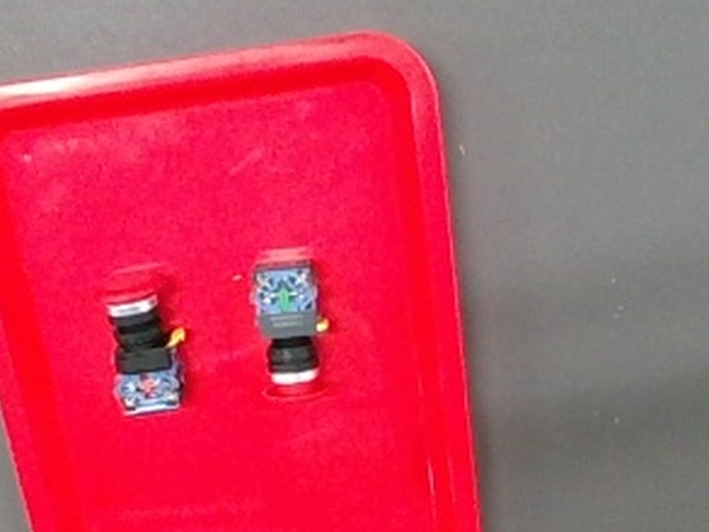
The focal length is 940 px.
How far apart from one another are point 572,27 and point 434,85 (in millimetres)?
86

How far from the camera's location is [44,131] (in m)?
0.52

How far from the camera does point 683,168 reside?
0.54 meters

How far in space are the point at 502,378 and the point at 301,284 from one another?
137mm

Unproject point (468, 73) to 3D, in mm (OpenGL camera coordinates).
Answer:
(61, 102, -525)

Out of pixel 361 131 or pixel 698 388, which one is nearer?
pixel 361 131

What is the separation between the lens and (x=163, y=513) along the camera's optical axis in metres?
0.57

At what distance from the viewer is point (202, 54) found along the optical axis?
0.52 metres

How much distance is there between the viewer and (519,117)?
1.740ft

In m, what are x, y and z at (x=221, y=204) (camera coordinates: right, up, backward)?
(-0.075, 0.033, -0.534)

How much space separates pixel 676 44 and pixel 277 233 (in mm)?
240

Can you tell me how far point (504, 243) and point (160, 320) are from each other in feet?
0.65

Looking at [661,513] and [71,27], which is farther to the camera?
[661,513]

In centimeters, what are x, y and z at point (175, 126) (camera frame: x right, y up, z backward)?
(-9.8, 7.5, -52.5)

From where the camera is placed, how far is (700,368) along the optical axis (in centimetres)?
55.9

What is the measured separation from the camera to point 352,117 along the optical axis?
0.53 metres

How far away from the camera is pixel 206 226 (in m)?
0.54

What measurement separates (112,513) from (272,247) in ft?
0.64

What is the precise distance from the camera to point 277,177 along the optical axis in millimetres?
532

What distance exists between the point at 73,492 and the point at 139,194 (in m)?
0.19

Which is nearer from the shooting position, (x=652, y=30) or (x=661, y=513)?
(x=652, y=30)
